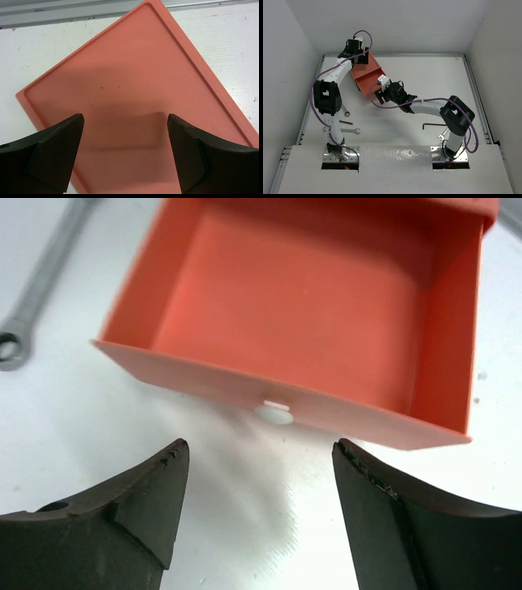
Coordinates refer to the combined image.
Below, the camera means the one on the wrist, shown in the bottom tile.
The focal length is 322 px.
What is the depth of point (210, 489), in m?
0.26
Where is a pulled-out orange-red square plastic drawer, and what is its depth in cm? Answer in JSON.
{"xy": [301, 304], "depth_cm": 22.9}
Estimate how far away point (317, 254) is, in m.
0.24
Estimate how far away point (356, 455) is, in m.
0.12
